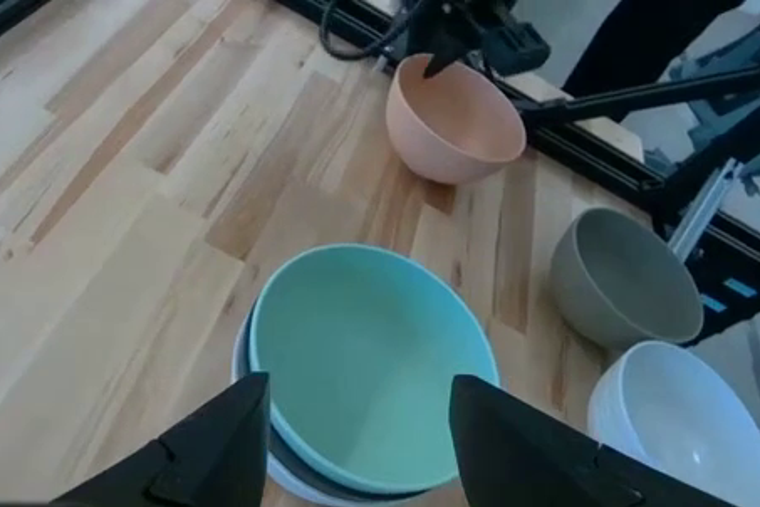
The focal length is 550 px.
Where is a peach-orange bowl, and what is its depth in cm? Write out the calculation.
Position in the image: (453, 101)
Edge pixels: (385, 106), (525, 141)
Span in the image = √((525 − 385)² + (141 − 106)²) = 144 px
Physical span ≈ 15.2 cm
Depth = focal length × physical span / span in the image = 550 × 15.2 / 144 = 58.1 cm
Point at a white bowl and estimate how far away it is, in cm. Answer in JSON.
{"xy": [670, 417], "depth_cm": 48.6}
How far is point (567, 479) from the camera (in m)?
0.064
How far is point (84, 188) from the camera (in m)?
0.420
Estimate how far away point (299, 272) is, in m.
0.322
